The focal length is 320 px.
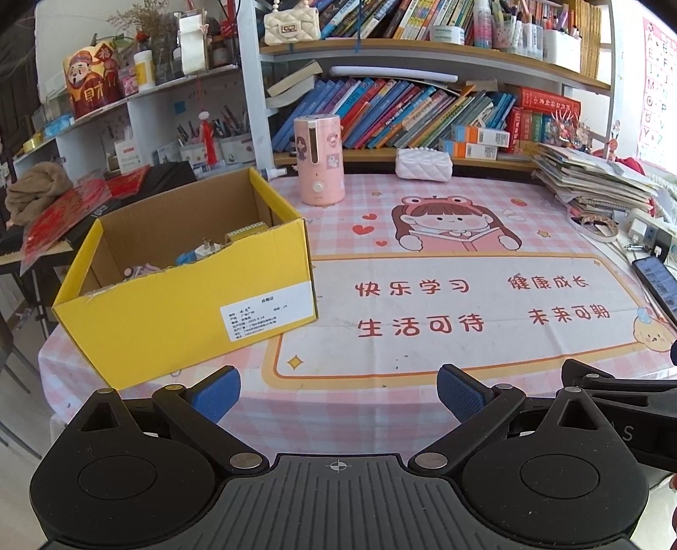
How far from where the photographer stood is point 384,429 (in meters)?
0.241

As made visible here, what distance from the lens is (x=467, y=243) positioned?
441mm

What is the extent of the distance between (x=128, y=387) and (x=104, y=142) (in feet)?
3.987

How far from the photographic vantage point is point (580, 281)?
35.5 cm

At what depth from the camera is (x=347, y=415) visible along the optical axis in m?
0.252

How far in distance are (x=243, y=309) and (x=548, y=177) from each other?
0.715m

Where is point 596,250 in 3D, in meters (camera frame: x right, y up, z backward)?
(0.455, 0.074, -0.420)

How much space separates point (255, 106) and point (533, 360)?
72.2 centimetres

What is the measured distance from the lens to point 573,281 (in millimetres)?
357

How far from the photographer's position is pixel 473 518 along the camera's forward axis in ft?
0.136

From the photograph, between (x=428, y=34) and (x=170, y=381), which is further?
(x=428, y=34)

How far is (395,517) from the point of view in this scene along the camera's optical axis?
4.4cm

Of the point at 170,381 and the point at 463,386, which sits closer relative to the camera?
the point at 463,386

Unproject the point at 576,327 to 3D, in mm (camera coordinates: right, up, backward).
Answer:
(276, -42, -292)

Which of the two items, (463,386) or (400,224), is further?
(400,224)

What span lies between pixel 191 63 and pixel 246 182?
0.408 meters

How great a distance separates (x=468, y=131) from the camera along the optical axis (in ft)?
2.132

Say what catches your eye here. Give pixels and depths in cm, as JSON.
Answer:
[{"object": "yellow box", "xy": [186, 296], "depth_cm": 24.2}]
